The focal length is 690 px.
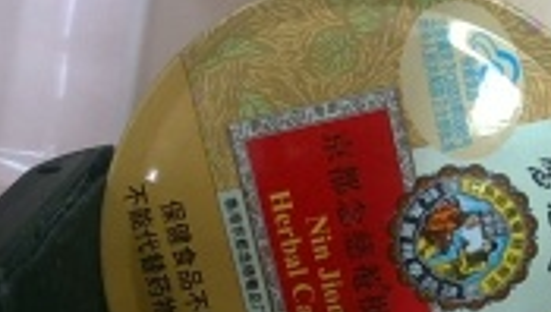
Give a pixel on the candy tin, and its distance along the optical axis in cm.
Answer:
(376, 244), 8.3 cm

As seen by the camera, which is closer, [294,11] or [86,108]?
[294,11]

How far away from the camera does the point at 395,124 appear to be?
8.2 cm

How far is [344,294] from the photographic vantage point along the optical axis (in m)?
0.09

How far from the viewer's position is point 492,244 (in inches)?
3.26

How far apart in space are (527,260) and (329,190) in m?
0.03

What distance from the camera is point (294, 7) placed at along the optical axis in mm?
82

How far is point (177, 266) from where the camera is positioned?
8.7 cm

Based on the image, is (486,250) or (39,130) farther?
(39,130)

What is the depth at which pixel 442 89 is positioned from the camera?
8.1 cm

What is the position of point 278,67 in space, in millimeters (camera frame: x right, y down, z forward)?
(0, -11, 82)

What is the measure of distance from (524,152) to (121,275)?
0.173 feet

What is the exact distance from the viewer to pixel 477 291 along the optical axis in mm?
84

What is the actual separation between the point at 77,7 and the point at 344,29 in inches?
8.49

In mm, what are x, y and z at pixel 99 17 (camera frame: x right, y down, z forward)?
(-69, -54, 273)

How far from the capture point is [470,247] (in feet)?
0.27

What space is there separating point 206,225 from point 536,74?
44mm
